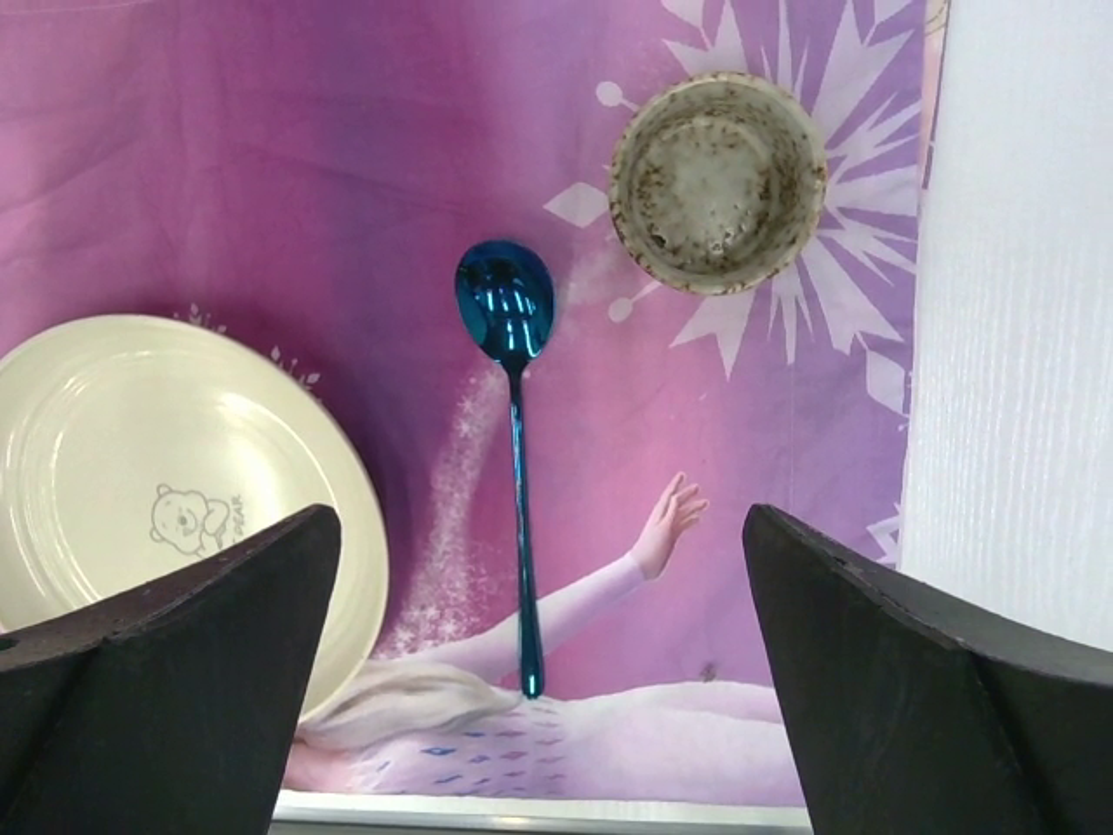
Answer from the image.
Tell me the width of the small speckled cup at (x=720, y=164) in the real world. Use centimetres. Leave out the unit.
7.1
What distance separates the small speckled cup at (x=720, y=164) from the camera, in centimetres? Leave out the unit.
25.5
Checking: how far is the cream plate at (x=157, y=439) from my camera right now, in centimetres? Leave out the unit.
30.3
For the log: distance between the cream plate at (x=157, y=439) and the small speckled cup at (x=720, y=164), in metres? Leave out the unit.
0.267
